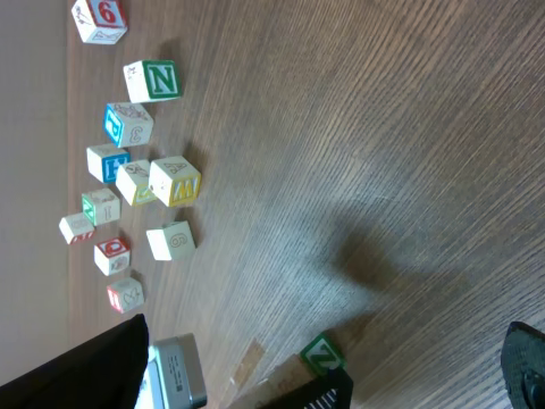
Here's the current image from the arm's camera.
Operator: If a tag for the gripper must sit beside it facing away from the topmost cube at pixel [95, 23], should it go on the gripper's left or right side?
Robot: right
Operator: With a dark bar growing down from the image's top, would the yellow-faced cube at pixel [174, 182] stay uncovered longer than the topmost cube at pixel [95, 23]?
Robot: yes
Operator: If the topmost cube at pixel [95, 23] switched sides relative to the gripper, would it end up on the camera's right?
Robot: yes
